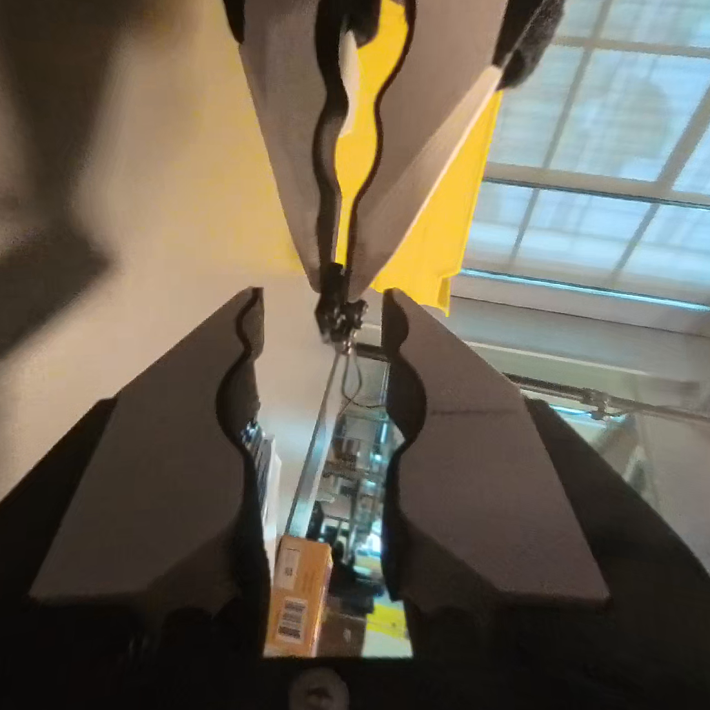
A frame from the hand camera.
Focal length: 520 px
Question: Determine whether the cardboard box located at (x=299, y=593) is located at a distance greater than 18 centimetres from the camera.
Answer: Yes

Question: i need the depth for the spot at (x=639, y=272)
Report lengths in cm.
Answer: Approximately 348.1 centimetres

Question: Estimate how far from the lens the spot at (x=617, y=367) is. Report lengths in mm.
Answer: Approximately 3476 millimetres

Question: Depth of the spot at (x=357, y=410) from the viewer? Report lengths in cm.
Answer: Approximately 491.1 centimetres

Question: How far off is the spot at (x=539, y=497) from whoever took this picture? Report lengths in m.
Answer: Approximately 0.078 metres

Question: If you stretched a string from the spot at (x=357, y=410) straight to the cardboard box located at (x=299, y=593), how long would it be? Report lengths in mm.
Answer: Approximately 4469 millimetres

